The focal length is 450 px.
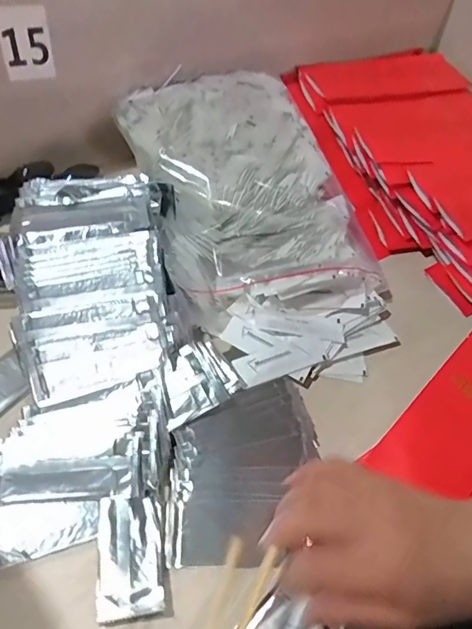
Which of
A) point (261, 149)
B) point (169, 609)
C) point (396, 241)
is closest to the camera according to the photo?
point (169, 609)

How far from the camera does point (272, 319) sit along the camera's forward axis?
1.529ft

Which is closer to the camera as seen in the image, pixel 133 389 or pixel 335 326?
pixel 133 389

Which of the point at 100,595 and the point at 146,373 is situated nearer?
the point at 100,595

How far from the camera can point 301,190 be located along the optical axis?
1.640 feet

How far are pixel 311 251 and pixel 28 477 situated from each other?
12.82 inches

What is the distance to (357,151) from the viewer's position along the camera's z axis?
1.895 ft

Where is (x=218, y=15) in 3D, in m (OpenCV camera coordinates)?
(-0.027, -0.467, 0.700)

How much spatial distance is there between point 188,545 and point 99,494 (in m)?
0.08

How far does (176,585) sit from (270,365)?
19.9cm

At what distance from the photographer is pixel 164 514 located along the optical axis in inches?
14.13

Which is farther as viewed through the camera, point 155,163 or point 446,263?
point 446,263

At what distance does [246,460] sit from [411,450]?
0.14m

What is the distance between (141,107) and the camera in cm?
53.6

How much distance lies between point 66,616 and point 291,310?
326 mm

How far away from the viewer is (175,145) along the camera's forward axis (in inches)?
19.72

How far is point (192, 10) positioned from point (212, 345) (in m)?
0.59

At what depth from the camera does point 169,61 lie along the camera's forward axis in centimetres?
75.7

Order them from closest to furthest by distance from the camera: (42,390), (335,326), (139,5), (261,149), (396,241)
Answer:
(42,390), (335,326), (261,149), (396,241), (139,5)

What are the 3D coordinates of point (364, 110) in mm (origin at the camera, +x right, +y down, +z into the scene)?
(186, -295, 647)

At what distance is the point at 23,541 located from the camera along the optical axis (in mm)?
340

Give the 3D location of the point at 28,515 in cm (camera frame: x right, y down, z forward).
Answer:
(-16.2, 15.7, 35.0)

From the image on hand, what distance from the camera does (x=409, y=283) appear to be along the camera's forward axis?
20.78 inches
